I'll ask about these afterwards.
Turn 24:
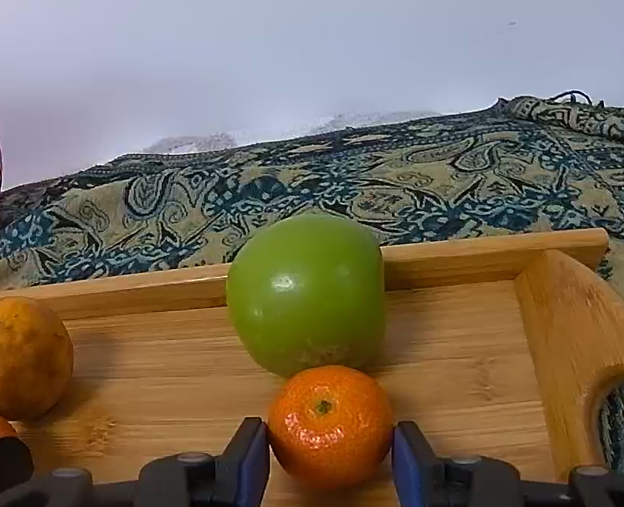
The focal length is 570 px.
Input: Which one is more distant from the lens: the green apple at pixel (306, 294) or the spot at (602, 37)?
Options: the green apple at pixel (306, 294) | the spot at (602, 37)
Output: the spot at (602, 37)
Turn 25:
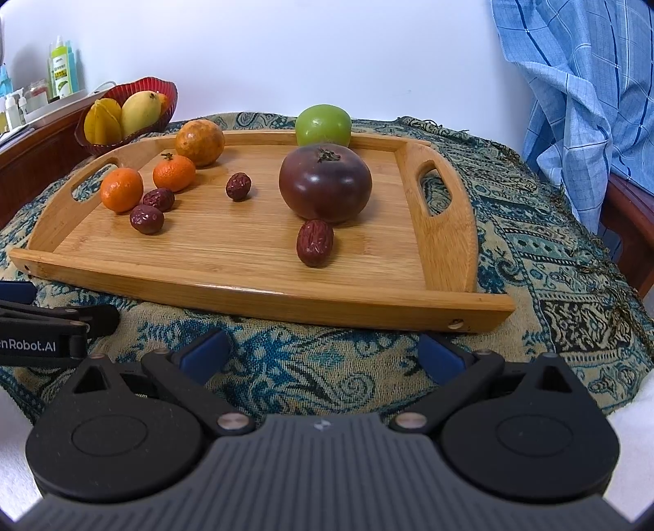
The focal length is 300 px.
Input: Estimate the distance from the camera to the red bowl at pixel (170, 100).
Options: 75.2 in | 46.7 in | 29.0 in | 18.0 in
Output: 18.0 in
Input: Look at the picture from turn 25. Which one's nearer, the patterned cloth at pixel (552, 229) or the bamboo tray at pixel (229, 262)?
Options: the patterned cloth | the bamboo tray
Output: the bamboo tray
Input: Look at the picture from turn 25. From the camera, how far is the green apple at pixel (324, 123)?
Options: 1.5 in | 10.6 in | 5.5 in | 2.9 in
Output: 10.6 in
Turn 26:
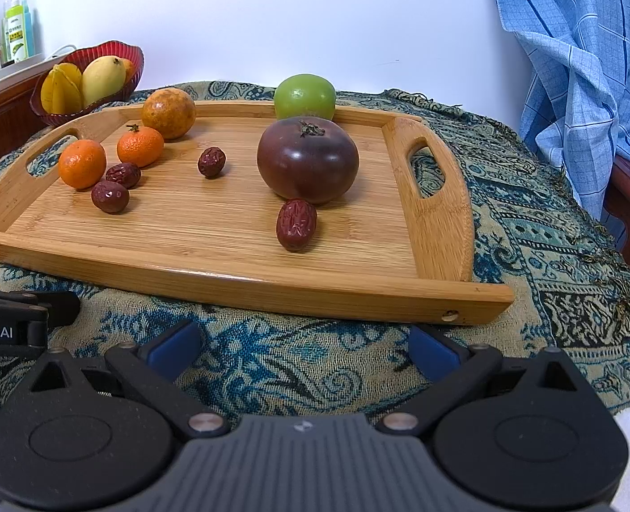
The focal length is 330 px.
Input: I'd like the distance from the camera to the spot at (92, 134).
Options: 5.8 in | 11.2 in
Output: 11.2 in
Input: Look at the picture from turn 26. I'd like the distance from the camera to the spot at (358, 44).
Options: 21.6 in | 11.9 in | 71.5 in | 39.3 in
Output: 21.6 in
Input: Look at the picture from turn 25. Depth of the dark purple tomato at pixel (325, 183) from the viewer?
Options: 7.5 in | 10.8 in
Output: 7.5 in
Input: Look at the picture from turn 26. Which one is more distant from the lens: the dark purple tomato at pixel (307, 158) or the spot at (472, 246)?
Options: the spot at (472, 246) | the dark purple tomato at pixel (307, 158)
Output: the dark purple tomato at pixel (307, 158)
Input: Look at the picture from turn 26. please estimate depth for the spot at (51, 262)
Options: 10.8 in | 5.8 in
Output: 5.8 in
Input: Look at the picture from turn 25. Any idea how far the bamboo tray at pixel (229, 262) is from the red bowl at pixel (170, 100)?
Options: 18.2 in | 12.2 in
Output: 18.2 in
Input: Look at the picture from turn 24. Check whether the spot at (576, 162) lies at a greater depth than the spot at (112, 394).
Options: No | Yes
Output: Yes
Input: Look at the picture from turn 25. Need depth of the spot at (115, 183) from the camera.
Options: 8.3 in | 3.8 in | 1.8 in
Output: 8.3 in
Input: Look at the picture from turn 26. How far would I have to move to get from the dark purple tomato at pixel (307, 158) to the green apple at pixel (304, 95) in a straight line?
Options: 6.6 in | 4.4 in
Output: 4.4 in
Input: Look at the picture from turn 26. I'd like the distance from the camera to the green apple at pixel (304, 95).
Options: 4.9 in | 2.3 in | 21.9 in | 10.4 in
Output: 10.4 in
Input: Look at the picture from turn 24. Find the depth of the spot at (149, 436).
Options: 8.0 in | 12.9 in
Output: 8.0 in
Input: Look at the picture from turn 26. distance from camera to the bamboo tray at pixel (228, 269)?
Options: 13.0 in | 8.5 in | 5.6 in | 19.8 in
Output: 5.6 in
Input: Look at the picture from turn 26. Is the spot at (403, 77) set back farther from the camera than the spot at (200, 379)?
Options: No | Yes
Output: Yes
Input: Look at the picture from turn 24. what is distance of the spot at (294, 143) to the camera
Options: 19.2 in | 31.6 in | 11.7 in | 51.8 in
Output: 19.2 in
